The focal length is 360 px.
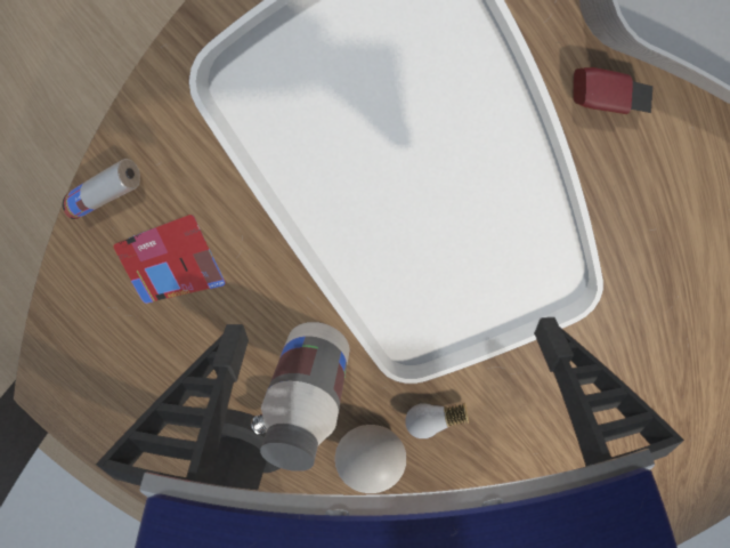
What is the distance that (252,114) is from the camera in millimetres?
174

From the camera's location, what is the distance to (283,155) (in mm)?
185

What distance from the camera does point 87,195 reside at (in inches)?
7.32

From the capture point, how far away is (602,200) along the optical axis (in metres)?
0.180

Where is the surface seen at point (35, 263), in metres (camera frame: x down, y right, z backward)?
(-0.045, -1.370, -1.066)

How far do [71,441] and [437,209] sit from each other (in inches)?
28.37

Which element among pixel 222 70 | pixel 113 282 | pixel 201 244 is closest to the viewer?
pixel 222 70

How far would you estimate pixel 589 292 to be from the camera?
20.3 centimetres

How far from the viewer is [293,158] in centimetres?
18.5

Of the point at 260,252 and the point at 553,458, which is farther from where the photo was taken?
the point at 553,458

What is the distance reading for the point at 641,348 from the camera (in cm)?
23.2

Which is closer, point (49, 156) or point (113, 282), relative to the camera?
point (113, 282)

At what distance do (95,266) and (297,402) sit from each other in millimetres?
208

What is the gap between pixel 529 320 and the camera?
223 mm

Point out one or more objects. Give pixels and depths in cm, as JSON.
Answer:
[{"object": "bottle", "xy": [303, 395], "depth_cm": 18.8}, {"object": "bulb", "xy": [434, 419], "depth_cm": 25.5}, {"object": "battery", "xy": [102, 188], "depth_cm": 18.3}, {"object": "tray", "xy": [407, 170], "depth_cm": 18.3}, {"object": "ball", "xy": [370, 458], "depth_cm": 25.0}, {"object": "card", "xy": [169, 260], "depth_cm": 22.9}]

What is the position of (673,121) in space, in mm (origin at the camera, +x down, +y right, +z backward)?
(-91, 185, -147)

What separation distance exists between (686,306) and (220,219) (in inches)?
13.84

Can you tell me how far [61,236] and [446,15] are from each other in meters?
0.324
